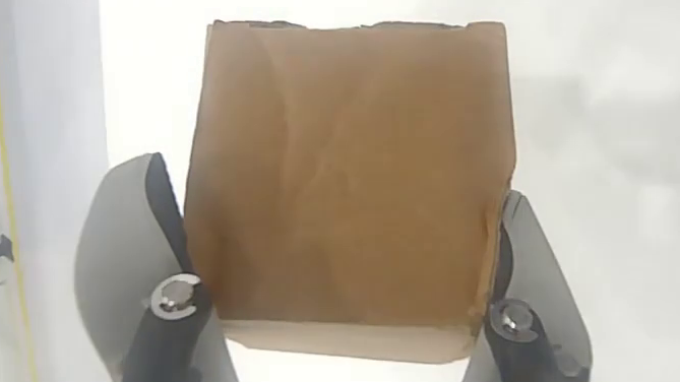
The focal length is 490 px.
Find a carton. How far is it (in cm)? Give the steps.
Pixel: (352, 195)
Edges: (185, 192), (506, 193)
Size in pixels = sqrt((506 - 185)**2 + (193 - 192)**2) = 321 px
Actual size ~ 8.0 cm
Distance from the camera = focal length * actual size / size in pixels = 490 * 8.0 / 321 = 12.2 cm
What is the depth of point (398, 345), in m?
0.126
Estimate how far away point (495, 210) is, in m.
0.118
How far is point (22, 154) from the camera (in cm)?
259.9
